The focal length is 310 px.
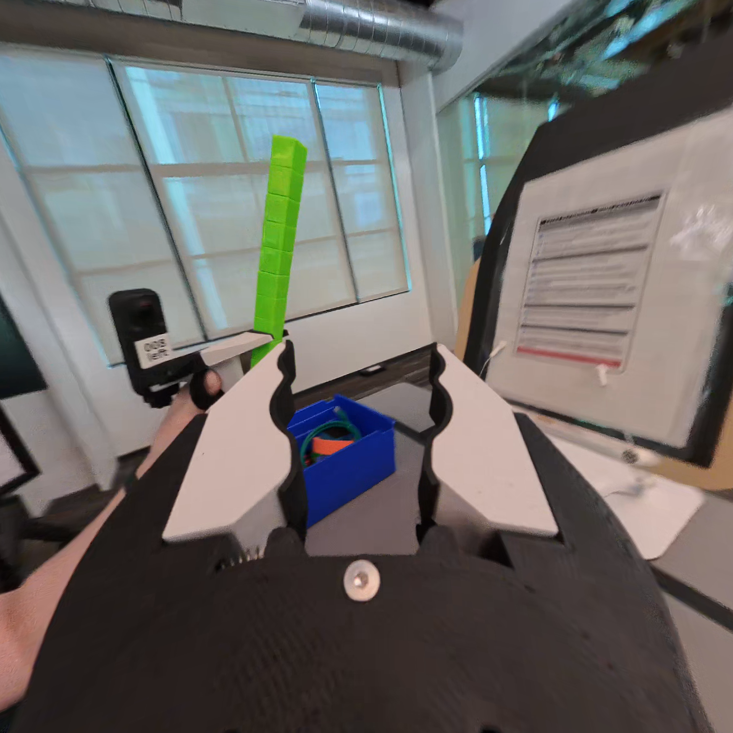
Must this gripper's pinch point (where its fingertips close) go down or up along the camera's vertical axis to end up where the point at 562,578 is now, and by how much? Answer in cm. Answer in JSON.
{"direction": "down", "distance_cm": 5.0}

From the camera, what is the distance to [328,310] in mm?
3177

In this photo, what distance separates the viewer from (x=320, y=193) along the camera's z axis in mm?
3007

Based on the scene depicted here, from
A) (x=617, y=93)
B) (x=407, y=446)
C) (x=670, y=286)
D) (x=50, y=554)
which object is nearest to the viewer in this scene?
(x=670, y=286)

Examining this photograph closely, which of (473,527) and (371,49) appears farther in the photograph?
(371,49)

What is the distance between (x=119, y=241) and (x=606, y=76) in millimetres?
5615

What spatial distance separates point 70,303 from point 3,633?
2.657 m

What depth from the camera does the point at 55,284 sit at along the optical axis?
6.970 ft

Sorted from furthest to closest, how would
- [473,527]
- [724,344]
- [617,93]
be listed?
1. [617,93]
2. [724,344]
3. [473,527]

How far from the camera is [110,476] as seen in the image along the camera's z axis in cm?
222.3

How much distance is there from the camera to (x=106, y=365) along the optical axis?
232.7 centimetres

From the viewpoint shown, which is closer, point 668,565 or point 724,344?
point 724,344

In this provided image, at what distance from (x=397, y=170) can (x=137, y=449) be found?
3.637 meters

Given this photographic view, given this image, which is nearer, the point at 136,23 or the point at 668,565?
the point at 668,565

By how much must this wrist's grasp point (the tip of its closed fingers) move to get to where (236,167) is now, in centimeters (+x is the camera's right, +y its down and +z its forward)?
(-110.2, -168.2, 246.5)

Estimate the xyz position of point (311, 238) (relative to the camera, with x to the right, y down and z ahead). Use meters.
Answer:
(-0.540, -1.262, 3.031)

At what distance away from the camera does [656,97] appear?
0.323m

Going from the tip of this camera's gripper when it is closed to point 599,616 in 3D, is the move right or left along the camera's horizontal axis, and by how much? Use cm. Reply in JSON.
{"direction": "right", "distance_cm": 3.9}

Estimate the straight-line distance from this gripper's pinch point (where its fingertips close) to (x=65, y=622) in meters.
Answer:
0.126

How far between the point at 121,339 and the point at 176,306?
8.713 feet

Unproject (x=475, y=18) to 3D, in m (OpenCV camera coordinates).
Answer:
(0.869, -2.782, 2.462)

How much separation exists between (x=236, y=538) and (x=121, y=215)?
10.181 feet

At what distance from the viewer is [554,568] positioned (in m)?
0.055

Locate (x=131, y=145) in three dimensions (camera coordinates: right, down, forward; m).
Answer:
(-1.735, -1.631, 2.267)

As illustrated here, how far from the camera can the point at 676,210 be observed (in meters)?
0.282

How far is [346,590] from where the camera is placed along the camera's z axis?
0.050m

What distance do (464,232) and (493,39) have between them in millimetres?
1479
